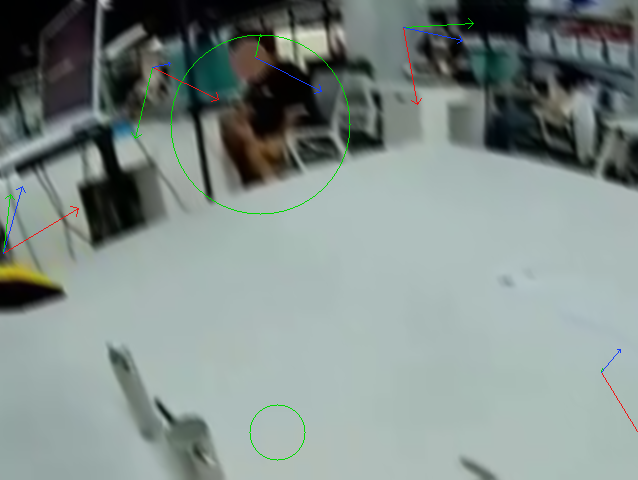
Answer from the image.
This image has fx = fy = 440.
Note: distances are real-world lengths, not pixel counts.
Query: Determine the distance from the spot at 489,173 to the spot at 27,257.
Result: Taking depth into account, the spot at 489,173 and the spot at 27,257 are 1.963 metres apart.
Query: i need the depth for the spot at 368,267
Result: The range from the camera to the spot at 368,267 is 0.435 metres.
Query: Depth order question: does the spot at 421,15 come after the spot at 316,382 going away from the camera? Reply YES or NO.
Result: YES
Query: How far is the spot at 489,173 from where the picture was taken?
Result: The camera is separated from the spot at 489,173 by 0.780 metres.
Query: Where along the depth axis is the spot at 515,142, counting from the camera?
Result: The camera is separated from the spot at 515,142 by 4.029 metres.
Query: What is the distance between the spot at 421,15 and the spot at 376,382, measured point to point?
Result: From the spot at 421,15 to the spot at 376,382 it is 6.006 metres.
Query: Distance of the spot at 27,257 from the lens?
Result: The depth at the spot at 27,257 is 1.753 metres.
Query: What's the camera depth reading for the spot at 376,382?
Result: Measured from the camera, the spot at 376,382 is 0.277 metres away.
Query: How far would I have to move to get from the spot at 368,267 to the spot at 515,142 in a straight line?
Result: Measured point to point, the spot at 368,267 and the spot at 515,142 are 4.215 metres apart.
